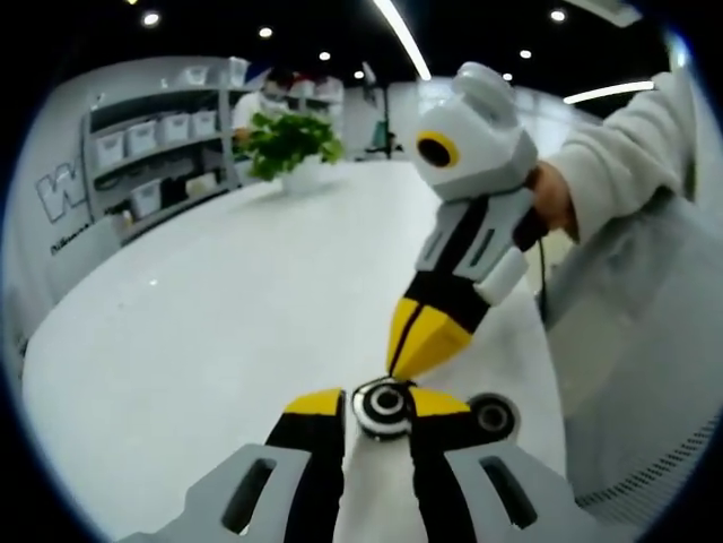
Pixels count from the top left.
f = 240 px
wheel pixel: x=384, y=408
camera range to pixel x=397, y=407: 13 cm
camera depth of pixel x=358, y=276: 29 cm
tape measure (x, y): Not visible
